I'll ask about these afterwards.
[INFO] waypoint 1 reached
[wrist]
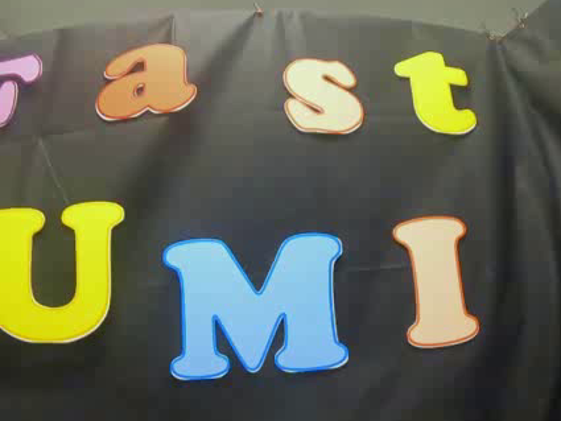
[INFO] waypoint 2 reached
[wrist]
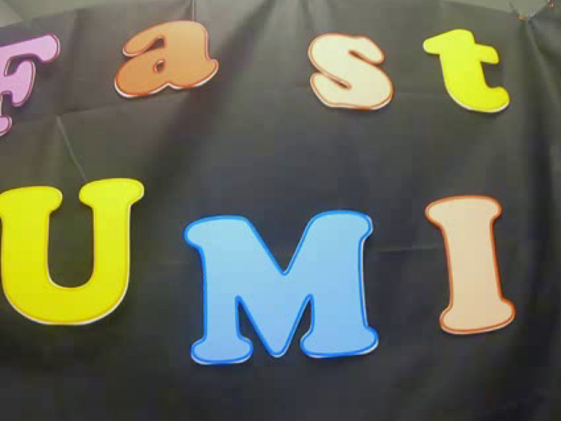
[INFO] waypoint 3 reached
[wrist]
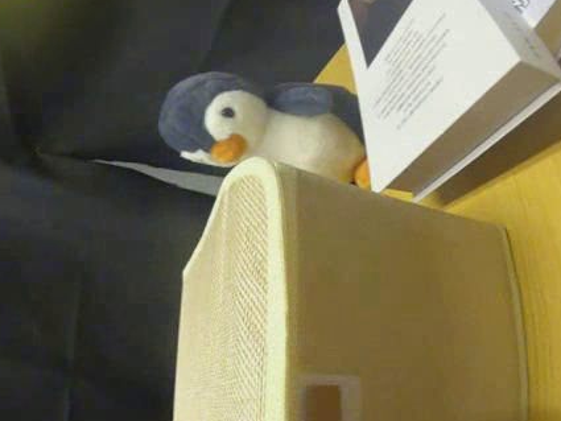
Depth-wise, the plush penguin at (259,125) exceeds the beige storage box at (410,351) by 220 mm.
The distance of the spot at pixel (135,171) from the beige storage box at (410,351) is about 1061 mm.
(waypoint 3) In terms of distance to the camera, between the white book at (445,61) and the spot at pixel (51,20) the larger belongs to the spot at pixel (51,20).
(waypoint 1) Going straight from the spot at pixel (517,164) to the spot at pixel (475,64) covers 363 mm.
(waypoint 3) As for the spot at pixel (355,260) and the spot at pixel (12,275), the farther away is the spot at pixel (12,275).
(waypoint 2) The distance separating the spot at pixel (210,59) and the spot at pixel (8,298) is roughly 783 mm.
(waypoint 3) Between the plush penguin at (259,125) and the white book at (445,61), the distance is 198 mm.
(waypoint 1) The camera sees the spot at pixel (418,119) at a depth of 1019 mm.
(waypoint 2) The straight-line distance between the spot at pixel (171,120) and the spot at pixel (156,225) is 275 mm.
